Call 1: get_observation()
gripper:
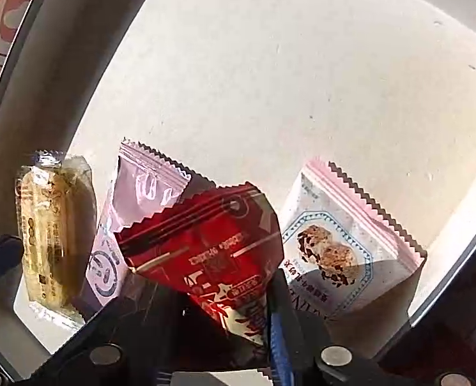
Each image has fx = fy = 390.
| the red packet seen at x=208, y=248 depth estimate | 100 millimetres |
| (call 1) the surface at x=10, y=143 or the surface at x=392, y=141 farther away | the surface at x=10, y=143 |
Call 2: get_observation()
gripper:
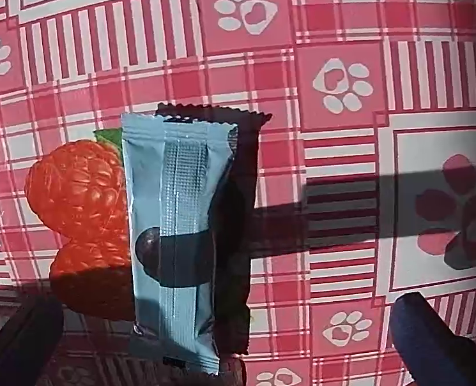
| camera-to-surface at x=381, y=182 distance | 145 millimetres |
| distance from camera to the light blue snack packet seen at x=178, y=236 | 132 millimetres |
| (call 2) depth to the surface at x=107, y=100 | 141 millimetres |
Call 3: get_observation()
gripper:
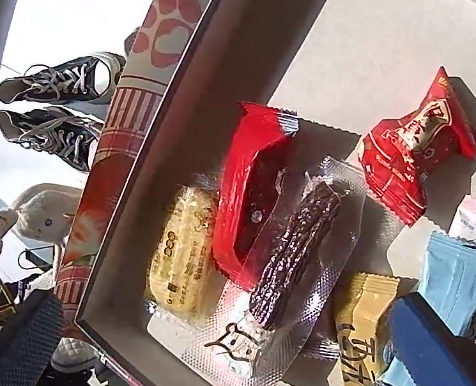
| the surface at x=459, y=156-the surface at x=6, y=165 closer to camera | the surface at x=459, y=156 |
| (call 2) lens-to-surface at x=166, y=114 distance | 140 millimetres |
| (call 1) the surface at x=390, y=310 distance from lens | 134 millimetres |
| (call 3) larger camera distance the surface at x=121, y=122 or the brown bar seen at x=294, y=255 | the surface at x=121, y=122 |
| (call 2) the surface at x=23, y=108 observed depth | 144 millimetres |
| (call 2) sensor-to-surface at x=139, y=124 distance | 123 millimetres |
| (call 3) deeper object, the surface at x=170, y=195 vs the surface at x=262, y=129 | the surface at x=170, y=195 |
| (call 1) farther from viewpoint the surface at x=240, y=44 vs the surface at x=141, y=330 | the surface at x=240, y=44 |
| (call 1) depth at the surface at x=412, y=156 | 140 millimetres |
